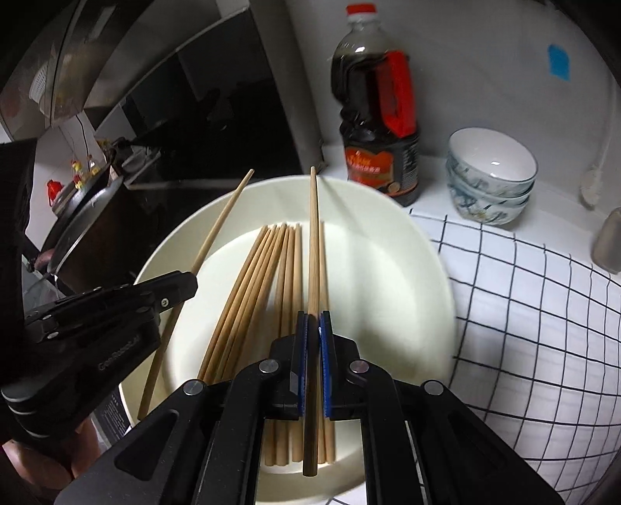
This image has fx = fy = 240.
Based on this photo, what's the distance between pixel (387, 143) and pixel (405, 110)?
Options: 4.6 cm | 0.9 cm | 1.5 cm | 2.7 cm
4.6 cm
What is the direct line distance between pixel (204, 310) and pixel (349, 234)?
Options: 41.3 cm | 17.8 cm | 27.1 cm | 11.7 cm
17.8 cm
What distance is there between pixel (211, 327) and pixel (151, 122)?
Options: 51.4 cm | 25.7 cm
51.4 cm
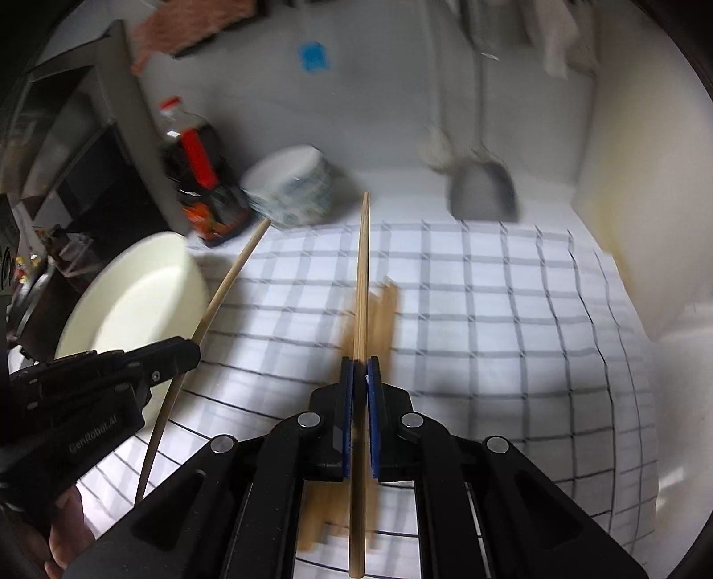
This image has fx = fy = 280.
Based on this photo, what's the distance between pixel (424, 80) and pixel (513, 114)?
Options: 8.9 cm | 13.5 cm | 20.3 cm | 30.7 cm
13.5 cm
What is the direct line distance between pixel (453, 316) and pixel (483, 436)?
Options: 6.1 cm | 1.6 cm | 11.8 cm | 3.1 cm
11.8 cm
What distance is there between pixel (496, 235) and pixel (210, 417)?
Options: 69.0 cm | 129.7 cm | 36.7 cm | 19.5 cm
36.7 cm
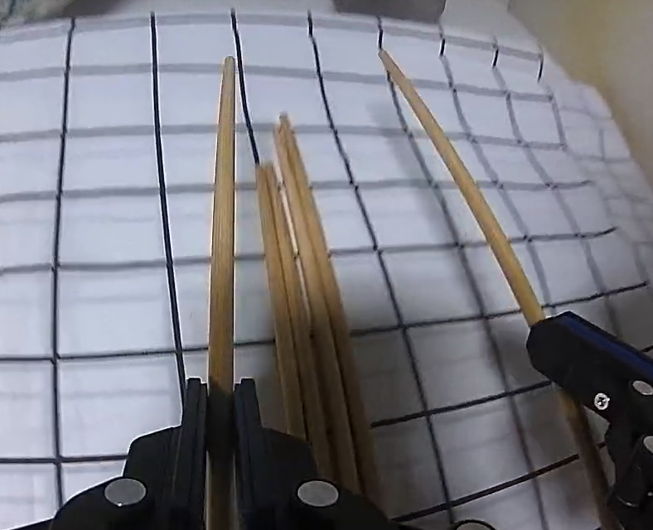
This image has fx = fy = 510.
Based on this photo, what's the distance between pixel (503, 339) and pixel (229, 234)?
Options: 5.2 cm | 8.5 cm | 3.1 cm | 14.1 cm
14.1 cm
What is the direct line distance between pixel (0, 91) and pixel (436, 2)?
Options: 55.6 cm | 102.9 cm | 30.1 cm
30.1 cm
What distance is there between pixel (626, 144) and pixel (261, 496)?
Options: 42.9 cm | 30.3 cm | 60.7 cm
42.9 cm
